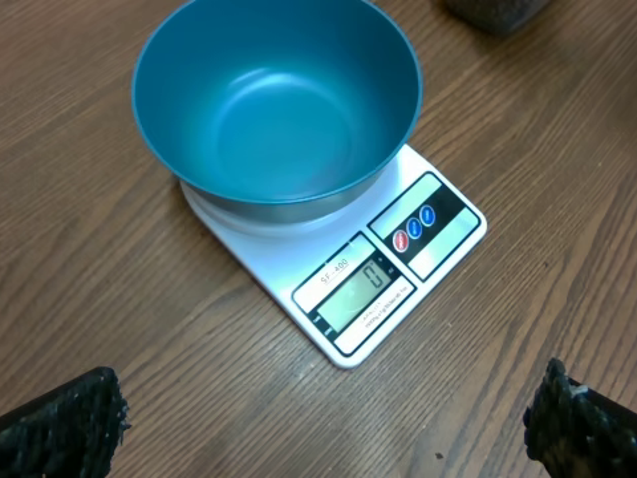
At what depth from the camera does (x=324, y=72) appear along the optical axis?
0.325 m

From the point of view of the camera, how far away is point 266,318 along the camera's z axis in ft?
0.974

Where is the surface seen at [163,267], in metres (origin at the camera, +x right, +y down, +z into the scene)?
(-0.110, 0.020, 0.312)

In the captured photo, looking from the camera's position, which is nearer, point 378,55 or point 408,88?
point 408,88

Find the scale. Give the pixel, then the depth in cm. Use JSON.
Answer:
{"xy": [420, 227], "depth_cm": 30.4}

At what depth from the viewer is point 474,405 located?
274 mm

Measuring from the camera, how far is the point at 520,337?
29.1 centimetres

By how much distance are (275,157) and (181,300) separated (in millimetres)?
120

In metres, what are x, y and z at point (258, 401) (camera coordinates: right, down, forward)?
(-0.038, 0.103, 0.275)

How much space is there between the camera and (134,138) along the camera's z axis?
357mm

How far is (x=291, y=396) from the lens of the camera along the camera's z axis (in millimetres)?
276

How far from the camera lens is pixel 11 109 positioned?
37.0cm

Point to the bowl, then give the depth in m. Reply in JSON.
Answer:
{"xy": [274, 113], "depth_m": 0.322}

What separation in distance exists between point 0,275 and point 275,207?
222 millimetres

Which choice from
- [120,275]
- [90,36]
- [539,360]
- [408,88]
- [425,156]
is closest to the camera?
[408,88]

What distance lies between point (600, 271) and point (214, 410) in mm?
290

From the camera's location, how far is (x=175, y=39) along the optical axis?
10.79 inches

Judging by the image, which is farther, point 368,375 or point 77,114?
point 77,114

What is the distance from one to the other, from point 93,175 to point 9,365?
0.480 feet
